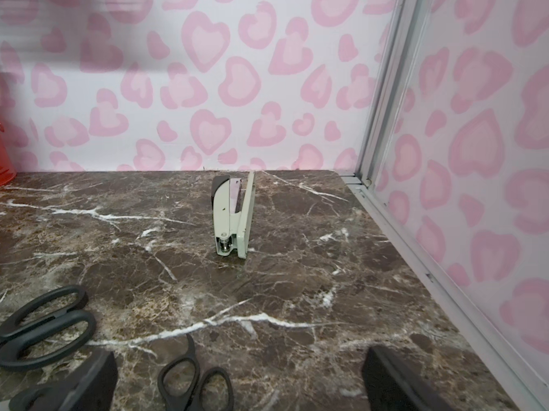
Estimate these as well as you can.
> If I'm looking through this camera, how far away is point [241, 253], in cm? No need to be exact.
Around 29 centimetres.
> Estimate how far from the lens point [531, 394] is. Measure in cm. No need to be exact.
Around 23 centimetres.
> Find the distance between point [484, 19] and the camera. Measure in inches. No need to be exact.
Around 14 inches.
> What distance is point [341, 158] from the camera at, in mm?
Around 549 millimetres.
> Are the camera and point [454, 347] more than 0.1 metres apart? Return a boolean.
True
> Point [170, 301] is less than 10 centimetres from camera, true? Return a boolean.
False
